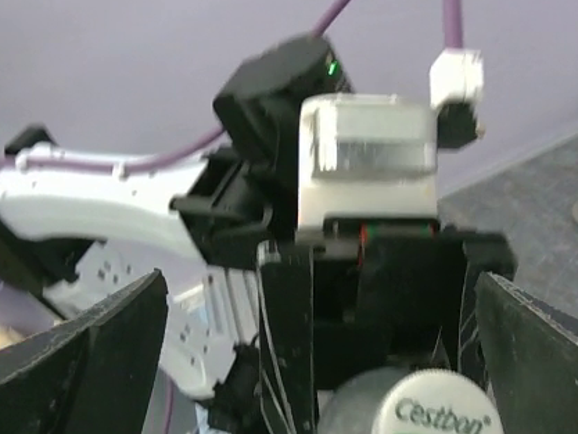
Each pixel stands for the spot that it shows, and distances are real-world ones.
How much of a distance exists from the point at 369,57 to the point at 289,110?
0.561 metres

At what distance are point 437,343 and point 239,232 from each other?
0.437 feet

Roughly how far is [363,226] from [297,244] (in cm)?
2.9

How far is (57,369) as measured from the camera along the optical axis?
0.092 meters

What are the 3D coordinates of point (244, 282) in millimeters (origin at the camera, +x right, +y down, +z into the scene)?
(-71, 106, 897)

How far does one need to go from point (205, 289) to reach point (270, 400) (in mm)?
673

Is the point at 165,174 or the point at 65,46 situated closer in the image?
the point at 165,174

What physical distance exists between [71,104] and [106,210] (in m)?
0.384

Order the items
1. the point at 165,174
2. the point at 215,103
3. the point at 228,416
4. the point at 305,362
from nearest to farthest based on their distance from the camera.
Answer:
the point at 305,362, the point at 215,103, the point at 165,174, the point at 228,416

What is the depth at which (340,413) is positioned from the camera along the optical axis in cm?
19.7

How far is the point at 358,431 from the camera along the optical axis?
0.609 ft

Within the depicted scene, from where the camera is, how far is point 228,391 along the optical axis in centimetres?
58.2

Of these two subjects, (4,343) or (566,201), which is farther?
(4,343)

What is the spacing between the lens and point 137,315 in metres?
0.129

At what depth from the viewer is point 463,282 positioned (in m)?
0.228

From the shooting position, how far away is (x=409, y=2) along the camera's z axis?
74.2 centimetres

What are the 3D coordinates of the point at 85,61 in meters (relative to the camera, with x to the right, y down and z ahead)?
(-0.253, -0.194, 0.690)

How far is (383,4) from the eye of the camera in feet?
2.412

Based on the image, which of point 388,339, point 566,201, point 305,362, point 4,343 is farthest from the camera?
point 4,343

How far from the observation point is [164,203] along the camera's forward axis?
364mm

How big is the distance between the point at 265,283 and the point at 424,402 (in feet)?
0.293

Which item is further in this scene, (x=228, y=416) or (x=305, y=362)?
(x=228, y=416)

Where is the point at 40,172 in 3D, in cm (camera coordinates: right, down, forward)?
(-18.8, -3.4, 42.4)
